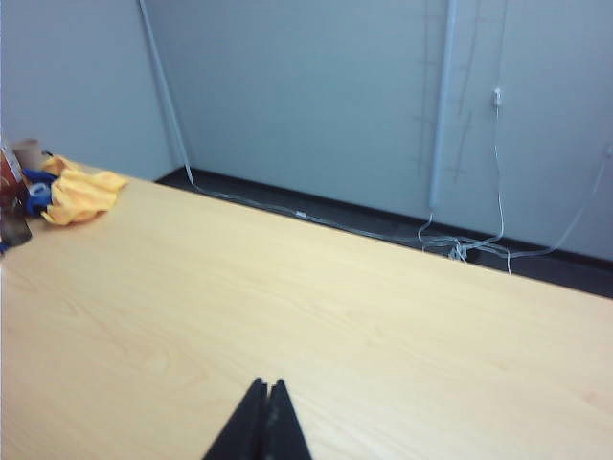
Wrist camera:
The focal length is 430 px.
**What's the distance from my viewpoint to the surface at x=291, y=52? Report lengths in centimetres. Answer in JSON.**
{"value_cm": 219.4}

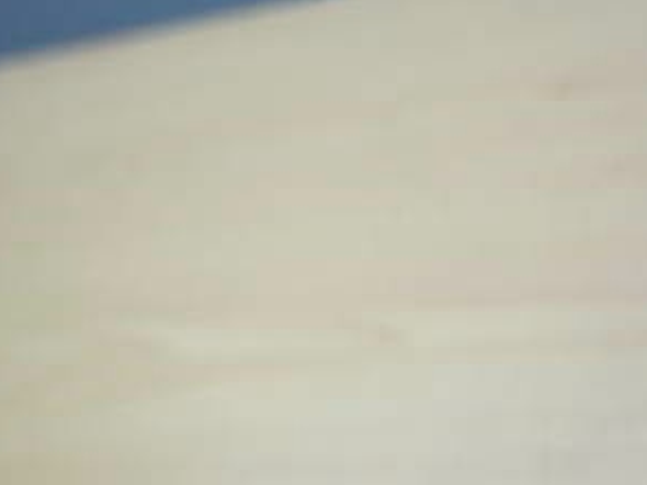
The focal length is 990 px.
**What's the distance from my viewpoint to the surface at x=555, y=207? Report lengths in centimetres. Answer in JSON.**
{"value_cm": 46.8}

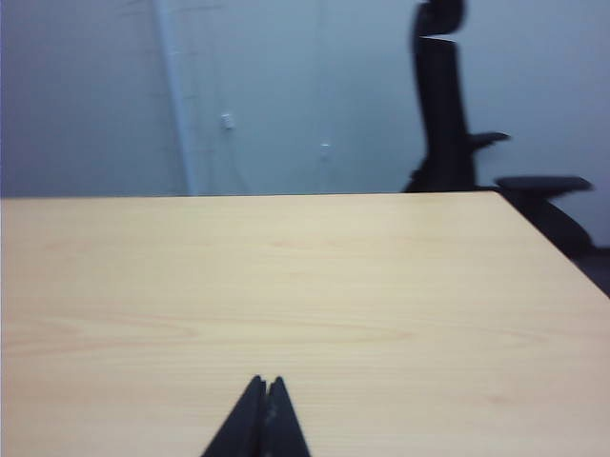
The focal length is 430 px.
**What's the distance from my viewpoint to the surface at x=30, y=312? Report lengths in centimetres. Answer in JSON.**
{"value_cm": 44.3}

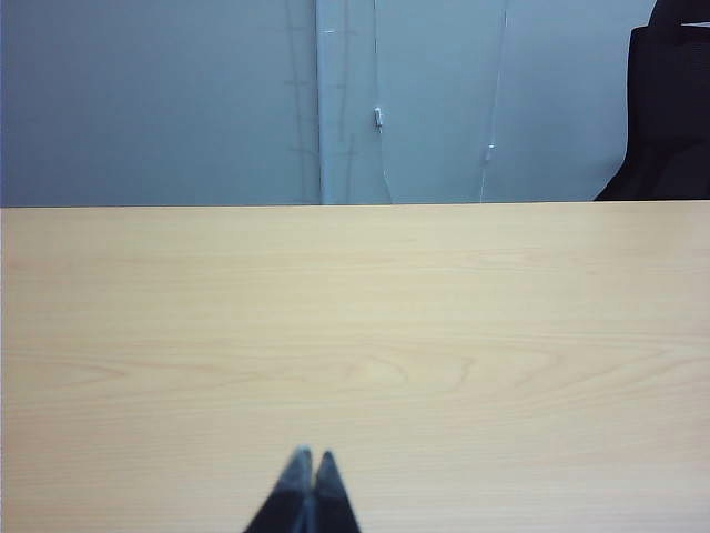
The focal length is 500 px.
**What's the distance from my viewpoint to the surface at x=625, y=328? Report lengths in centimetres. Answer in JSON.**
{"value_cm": 45.6}

